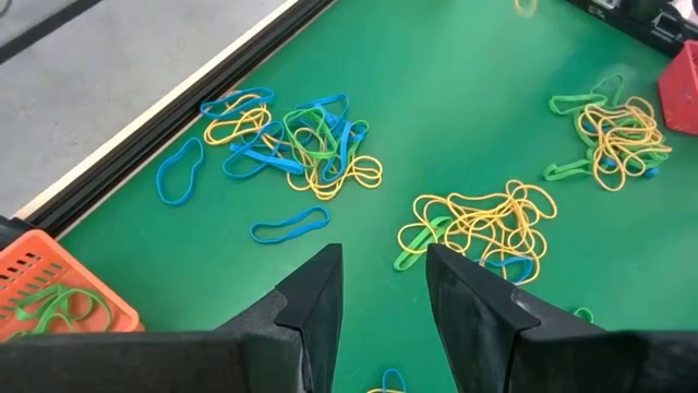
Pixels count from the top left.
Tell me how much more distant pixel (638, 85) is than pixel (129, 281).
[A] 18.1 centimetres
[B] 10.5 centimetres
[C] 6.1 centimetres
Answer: A
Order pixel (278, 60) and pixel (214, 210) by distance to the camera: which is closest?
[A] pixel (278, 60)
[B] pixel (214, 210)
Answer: B
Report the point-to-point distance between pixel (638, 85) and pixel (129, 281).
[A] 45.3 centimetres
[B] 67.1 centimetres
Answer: B
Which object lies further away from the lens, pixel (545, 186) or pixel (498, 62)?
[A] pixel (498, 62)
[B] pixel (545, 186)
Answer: A
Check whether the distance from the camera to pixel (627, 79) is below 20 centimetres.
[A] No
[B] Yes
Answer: A
